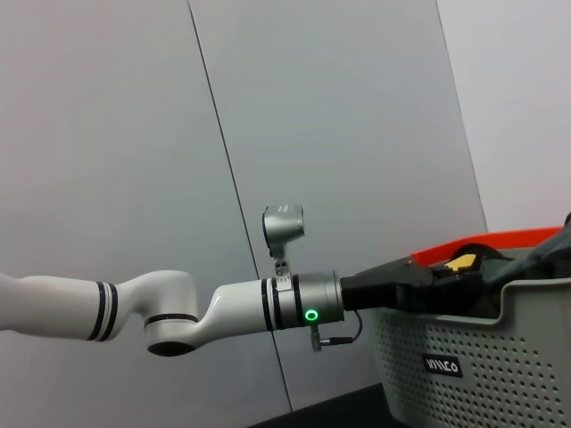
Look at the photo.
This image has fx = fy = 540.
(1) Please report the distance between the lens and pixel [40, 69]. (in cm)
Solution: 77.5cm
(2) Estimate depth: pixel [435, 358]. (in cm)
Solution: 59.1cm
(3) Answer this for the image: pixel [284, 222] closer to the camera than pixel [145, 51]? Reply YES or NO.
Solution: YES
